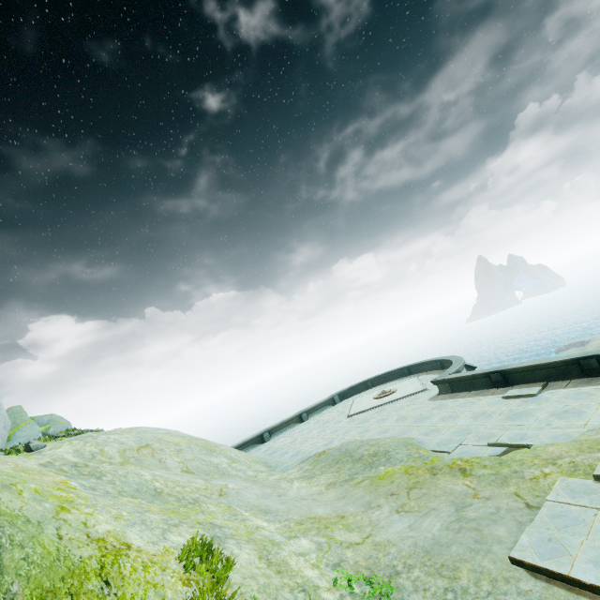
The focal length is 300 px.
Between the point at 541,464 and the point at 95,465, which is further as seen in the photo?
the point at 95,465

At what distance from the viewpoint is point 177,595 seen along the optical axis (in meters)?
4.46

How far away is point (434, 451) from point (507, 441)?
2.31 metres

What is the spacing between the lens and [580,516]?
197 inches

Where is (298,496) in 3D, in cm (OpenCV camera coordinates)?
(-4, 627, 958)

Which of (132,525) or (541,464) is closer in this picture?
(132,525)

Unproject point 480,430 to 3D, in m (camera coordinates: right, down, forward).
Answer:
(6.50, 4.71, 10.81)

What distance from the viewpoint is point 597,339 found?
4659 centimetres

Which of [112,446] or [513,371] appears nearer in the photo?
[112,446]

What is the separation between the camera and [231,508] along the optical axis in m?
8.06

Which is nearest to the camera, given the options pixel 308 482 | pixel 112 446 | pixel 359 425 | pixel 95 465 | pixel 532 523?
pixel 532 523

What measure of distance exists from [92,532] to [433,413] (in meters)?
14.3

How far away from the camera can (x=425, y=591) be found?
482cm

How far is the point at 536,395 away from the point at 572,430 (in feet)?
13.2

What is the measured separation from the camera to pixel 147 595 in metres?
4.27

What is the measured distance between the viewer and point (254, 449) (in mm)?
22609

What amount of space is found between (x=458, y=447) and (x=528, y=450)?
2.82m

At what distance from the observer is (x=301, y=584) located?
17.6 ft

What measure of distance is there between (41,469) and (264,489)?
20.1 feet

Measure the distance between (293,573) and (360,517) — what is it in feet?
7.83

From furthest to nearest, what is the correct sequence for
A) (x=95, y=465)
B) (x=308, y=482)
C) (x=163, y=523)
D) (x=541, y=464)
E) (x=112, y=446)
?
1. (x=112, y=446)
2. (x=308, y=482)
3. (x=95, y=465)
4. (x=541, y=464)
5. (x=163, y=523)

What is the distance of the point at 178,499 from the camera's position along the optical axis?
765cm

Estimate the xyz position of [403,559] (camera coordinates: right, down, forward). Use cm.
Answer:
(196, 490, 567)
